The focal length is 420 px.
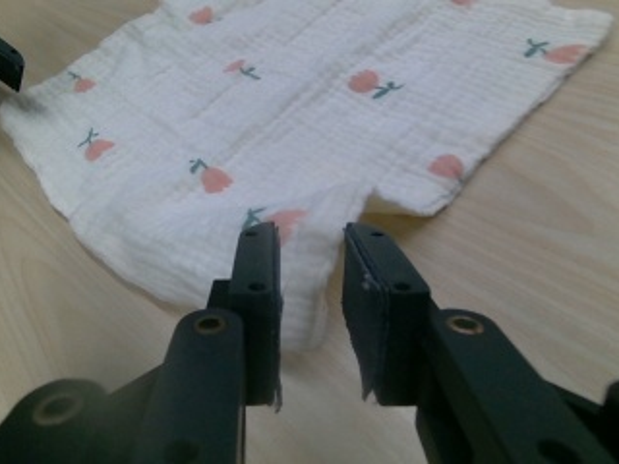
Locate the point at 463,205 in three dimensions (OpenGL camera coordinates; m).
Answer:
(0.065, 0.011, -0.185)

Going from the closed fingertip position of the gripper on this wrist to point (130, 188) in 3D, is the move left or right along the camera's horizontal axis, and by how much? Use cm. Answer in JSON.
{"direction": "left", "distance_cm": 9.0}

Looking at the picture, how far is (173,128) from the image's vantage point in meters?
0.235

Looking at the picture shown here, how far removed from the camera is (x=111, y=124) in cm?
24.5

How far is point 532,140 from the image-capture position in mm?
200

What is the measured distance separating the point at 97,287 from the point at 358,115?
0.154m

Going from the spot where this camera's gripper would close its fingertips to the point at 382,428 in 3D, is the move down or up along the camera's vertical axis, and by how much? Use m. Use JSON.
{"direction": "down", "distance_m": 0.059}

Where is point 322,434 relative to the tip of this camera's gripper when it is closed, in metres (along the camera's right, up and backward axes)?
(0.005, -0.062, -0.029)

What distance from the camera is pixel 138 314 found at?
173 mm

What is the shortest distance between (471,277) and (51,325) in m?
0.177

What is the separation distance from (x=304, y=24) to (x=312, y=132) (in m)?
0.101

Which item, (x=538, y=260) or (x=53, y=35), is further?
(x=53, y=35)

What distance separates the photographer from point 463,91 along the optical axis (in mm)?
223

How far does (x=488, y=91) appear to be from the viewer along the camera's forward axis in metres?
0.221

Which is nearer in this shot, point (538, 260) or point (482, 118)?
point (538, 260)

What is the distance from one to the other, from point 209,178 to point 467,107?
133 millimetres

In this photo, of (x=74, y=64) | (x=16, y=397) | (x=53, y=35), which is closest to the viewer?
(x=16, y=397)

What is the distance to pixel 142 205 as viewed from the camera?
0.194 meters

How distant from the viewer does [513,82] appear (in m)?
0.222

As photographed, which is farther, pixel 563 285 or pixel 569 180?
pixel 569 180

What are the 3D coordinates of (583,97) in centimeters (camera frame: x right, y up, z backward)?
(13.0, 6.4, -21.1)

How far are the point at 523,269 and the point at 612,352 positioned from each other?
0.122 feet

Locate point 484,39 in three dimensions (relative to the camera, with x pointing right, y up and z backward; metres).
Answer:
(0.097, 0.108, -0.243)

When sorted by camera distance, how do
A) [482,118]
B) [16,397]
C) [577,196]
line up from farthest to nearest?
[482,118]
[577,196]
[16,397]

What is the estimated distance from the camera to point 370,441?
0.140 meters

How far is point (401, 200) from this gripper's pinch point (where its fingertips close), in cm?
8.7
